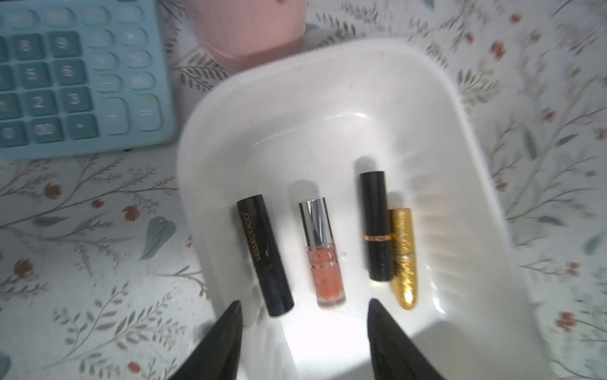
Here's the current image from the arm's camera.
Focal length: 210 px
Camera distance of point (186, 57)? 170 mm.
In terms of depth, which comes first from the camera: point (101, 107) or point (458, 111)? Point (458, 111).
Report the depth value at point (76, 54). 142 mm.
what is distance between point (186, 57) and point (179, 103) 36 mm.
